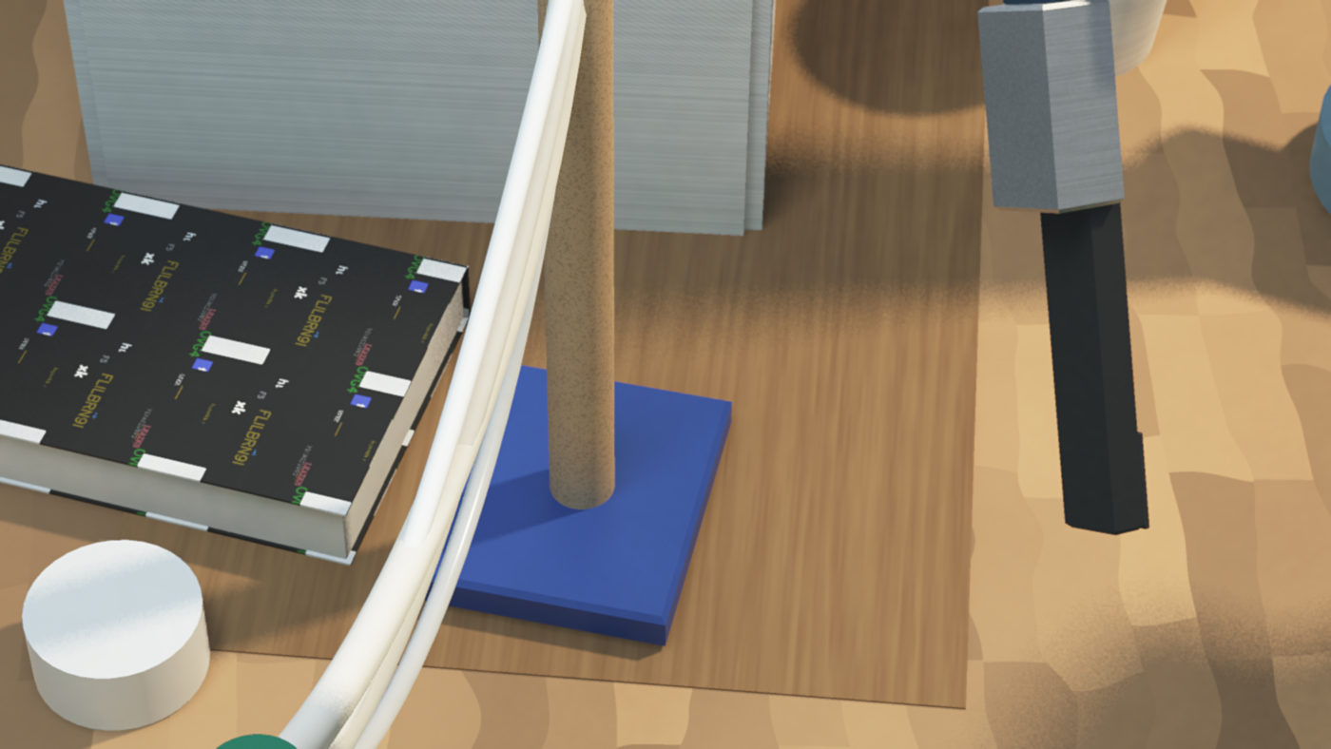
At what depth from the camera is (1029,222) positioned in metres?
1.23

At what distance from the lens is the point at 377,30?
115.5cm

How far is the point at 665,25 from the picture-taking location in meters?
1.15

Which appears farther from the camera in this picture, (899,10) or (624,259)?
(899,10)

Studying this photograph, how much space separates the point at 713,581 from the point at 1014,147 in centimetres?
41.4

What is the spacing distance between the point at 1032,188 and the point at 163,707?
452 millimetres

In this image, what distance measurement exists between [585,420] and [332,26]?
0.627 ft

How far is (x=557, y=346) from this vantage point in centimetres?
104.6

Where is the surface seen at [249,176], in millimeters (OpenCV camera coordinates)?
(-159, -76, 1211)

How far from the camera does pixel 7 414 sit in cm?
111.3

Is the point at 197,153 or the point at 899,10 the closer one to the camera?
the point at 197,153

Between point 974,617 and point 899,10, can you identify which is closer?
point 974,617

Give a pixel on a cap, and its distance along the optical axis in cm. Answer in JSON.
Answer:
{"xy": [116, 635], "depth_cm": 104.3}

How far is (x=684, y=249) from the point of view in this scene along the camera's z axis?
3.977ft

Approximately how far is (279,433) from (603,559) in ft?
0.40

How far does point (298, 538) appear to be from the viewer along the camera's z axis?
3.614ft

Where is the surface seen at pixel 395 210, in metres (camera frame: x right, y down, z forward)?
(-0.104, -0.063, 1.220)

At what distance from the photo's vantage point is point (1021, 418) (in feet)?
3.79
